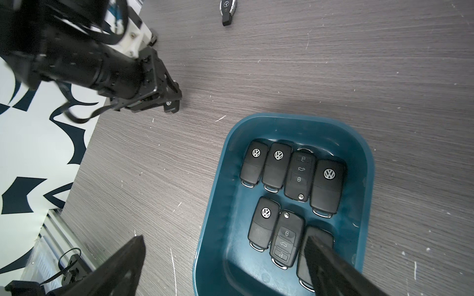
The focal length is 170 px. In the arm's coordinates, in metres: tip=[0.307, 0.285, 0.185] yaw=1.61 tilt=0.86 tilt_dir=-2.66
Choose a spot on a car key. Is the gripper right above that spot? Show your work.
Car key: at (265, 214)
Spot straight below the gripper: (281, 220)
Gap right in the picture: about -0.020 m
Gap up in the picture: about 0.006 m
Picture right, in the arm's axes = (cos(yaw), sin(yaw)) = (cos(1.61), sin(1.61)) = (-0.039, 0.999)
Picture up, in the arm's axes = (-sin(yaw), cos(yaw)) = (-0.999, -0.039)
Move = gap right * picture right + gap up * picture up = -0.020 * (-0.039, 0.999) + 0.006 * (-0.999, -0.039) = (-0.005, -0.020) m
Goal = tip + move = (0.307, 0.285) + (-0.005, -0.020) = (0.302, 0.265) m
Length of the move = sqrt((-0.005)^2 + (-0.020)^2) = 0.021 m
Lined up (within 0.02 m)? 0.021 >= 0.02, so no
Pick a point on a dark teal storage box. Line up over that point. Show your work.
Dark teal storage box: at (232, 269)
Spot straight below the gripper: (281, 220)
Gap right in the picture: about -0.080 m
Gap up in the picture: about -0.071 m
Picture right, in the arm's axes = (cos(yaw), sin(yaw)) = (cos(1.61), sin(1.61)) = (-0.039, 0.999)
Picture up, in the arm's axes = (-sin(yaw), cos(yaw)) = (-0.999, -0.039)
Move = gap right * picture right + gap up * picture up = -0.080 * (-0.039, 0.999) + (-0.071) * (-0.999, -0.039) = (0.074, -0.077) m
Goal = tip + move = (0.307, 0.285) + (0.074, -0.077) = (0.381, 0.208) m
Length of the move = sqrt(0.074^2 + (-0.077)^2) = 0.107 m
Lined up already (within 0.02 m)? 0.107 >= 0.02, so no
